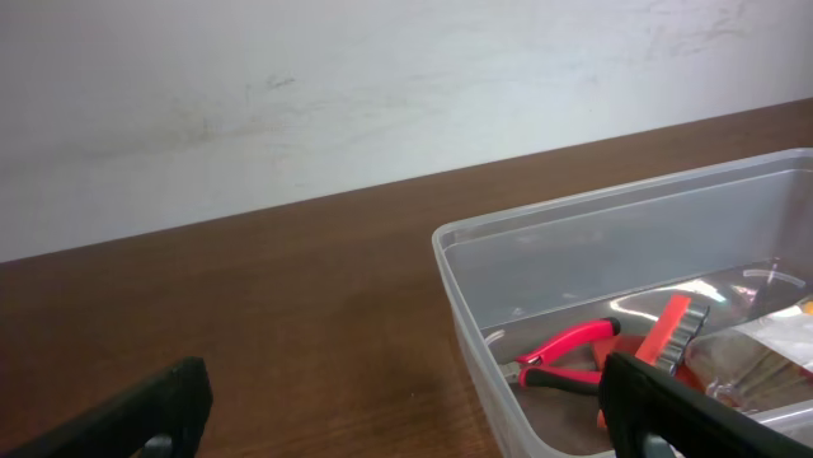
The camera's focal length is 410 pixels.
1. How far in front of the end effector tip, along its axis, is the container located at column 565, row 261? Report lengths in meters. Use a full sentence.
Along the gripper's pointing direction, the container lies ahead of the fingertips by 0.207 meters.
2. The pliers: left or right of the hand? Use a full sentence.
The lateral correction needed for the pliers is to the right.
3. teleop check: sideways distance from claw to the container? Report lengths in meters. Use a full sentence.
Centering the tool tip on the container calls for a sideways translation of 0.124 meters right.
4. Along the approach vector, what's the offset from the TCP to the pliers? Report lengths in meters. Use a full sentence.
For the fingertips to be even with the pliers, the arm must advance 0.133 meters.
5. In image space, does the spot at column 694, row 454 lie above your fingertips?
No.
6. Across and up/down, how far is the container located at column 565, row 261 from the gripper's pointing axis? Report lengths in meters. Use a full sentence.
Aligning the claw with the container located at column 565, row 261 in gripper coordinates takes 0.124 meters right and 0.091 meters down.
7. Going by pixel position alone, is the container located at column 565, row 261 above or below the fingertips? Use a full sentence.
In the image, the container located at column 565, row 261 is above the fingertips.
